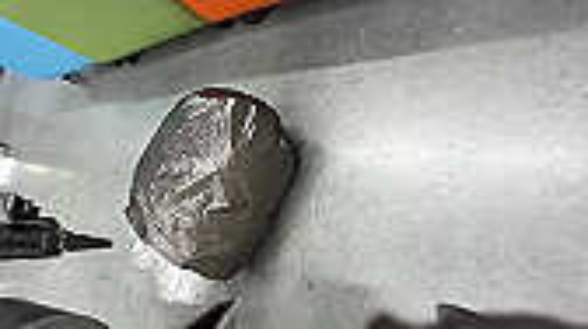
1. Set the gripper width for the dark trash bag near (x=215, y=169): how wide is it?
My estimate is 26.0 centimetres.
